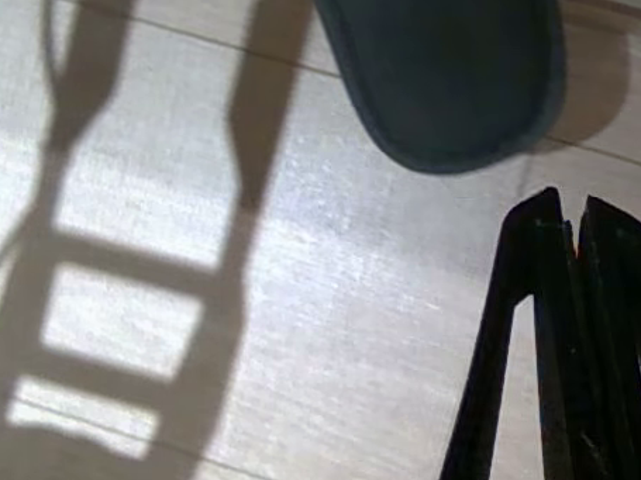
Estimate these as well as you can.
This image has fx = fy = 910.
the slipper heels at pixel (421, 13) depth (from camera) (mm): 313
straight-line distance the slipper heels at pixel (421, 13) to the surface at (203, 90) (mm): 152
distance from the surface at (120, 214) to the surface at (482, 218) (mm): 173
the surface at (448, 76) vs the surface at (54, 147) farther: surface at (54, 147)
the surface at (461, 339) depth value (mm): 418
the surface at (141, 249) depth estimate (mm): 456
